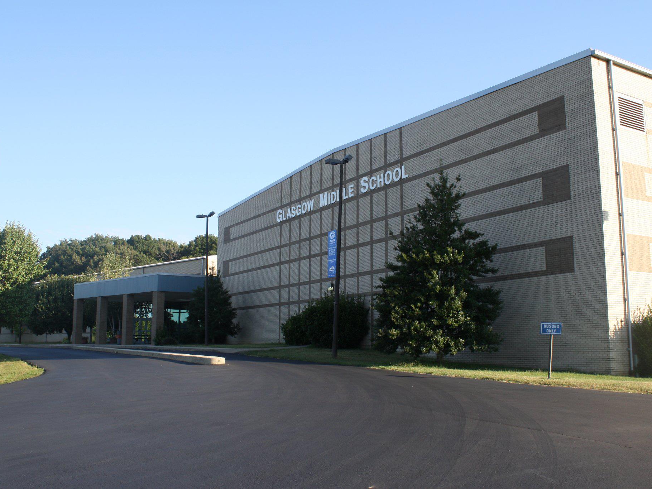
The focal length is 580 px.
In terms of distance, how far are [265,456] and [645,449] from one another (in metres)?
4.82

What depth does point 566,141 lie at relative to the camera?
76.7 ft

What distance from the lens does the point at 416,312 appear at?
22.4 m

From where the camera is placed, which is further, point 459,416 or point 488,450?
point 459,416

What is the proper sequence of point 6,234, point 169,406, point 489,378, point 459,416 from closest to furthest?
point 459,416 → point 169,406 → point 489,378 → point 6,234

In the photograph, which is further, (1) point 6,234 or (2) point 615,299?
(1) point 6,234

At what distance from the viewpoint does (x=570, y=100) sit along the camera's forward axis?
2340cm

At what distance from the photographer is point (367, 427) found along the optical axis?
8862 mm

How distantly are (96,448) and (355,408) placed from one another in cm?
480

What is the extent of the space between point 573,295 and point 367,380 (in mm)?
10426

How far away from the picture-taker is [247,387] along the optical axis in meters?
14.9

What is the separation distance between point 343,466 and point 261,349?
91.7ft

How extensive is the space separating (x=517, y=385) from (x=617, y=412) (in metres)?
5.21

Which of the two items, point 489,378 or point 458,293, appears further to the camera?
point 458,293

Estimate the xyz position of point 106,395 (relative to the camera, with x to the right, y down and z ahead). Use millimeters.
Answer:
(-5130, 3529, 13517)

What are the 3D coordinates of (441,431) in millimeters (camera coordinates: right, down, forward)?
(1690, 2736, 8492)

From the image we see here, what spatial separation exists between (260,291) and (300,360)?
63.4 feet

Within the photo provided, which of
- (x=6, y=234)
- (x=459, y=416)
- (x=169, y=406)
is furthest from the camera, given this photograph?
(x=6, y=234)

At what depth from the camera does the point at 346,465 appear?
654 centimetres

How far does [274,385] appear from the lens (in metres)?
15.0

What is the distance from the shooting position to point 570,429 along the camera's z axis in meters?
8.70

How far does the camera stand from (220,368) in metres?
21.1

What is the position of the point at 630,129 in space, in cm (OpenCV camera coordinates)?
(1223, -461, 2333)
